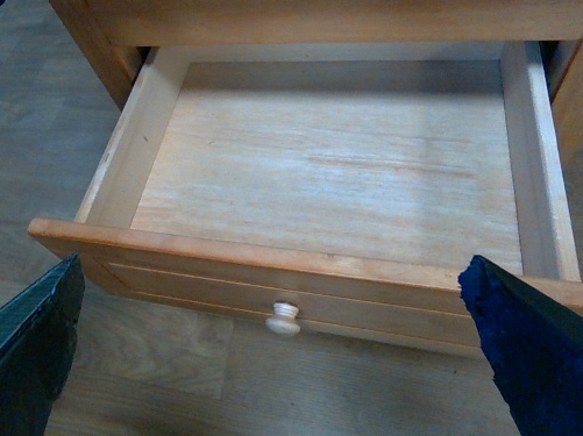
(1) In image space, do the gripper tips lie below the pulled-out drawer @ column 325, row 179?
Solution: yes
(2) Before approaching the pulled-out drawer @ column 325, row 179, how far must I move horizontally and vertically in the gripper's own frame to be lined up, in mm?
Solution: right: 81, down: 155
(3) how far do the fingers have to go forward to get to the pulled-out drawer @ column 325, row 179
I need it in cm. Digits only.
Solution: 28.2
